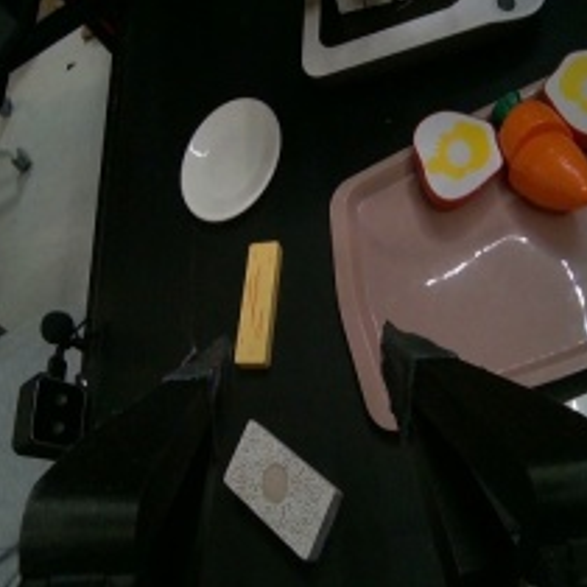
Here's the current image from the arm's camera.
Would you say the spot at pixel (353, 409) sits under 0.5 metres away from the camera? yep
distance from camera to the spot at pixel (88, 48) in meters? 1.998 metres
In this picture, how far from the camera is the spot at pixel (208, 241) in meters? 0.388 metres
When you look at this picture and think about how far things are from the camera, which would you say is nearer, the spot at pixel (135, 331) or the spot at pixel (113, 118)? the spot at pixel (135, 331)
